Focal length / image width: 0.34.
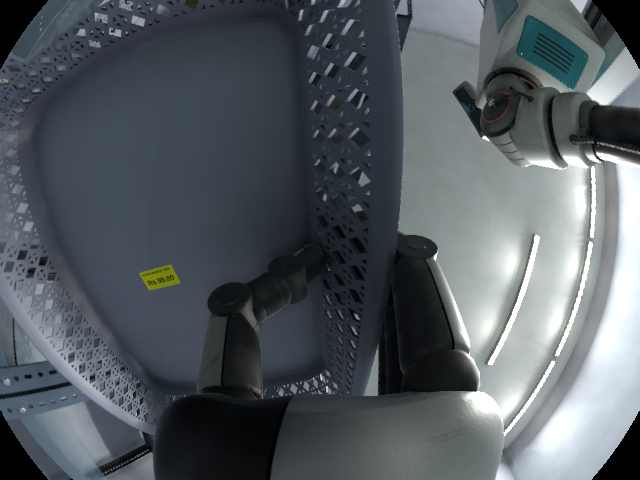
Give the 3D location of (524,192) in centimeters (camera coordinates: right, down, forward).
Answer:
(182.3, -42.3, 130.7)

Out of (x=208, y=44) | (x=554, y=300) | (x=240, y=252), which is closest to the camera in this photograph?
(x=208, y=44)

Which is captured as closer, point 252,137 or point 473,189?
point 252,137

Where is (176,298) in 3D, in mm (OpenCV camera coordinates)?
(-106, 43, 133)

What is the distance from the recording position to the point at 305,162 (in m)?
0.114

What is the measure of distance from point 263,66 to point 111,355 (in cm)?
26.3

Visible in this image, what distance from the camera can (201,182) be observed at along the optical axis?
10.7cm

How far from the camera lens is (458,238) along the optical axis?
4.937ft

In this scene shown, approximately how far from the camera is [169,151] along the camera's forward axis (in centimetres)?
9.3

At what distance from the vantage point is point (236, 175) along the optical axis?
4.37 inches

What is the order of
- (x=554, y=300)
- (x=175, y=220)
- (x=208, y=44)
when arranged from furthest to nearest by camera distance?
(x=554, y=300), (x=175, y=220), (x=208, y=44)

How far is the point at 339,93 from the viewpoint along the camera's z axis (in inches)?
2.74

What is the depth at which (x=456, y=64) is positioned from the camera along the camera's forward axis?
1512mm

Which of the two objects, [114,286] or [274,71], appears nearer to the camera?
[274,71]

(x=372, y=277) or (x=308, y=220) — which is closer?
(x=372, y=277)

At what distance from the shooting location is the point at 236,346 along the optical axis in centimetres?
6.7

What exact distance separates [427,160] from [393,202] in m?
1.903

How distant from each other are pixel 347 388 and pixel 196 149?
212 mm

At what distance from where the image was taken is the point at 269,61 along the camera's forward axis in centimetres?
8.6

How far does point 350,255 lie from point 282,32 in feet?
0.410

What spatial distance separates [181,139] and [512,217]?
213.2cm

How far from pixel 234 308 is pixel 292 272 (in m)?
0.034

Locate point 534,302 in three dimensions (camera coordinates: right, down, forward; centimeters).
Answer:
(190.8, 55.6, 121.2)
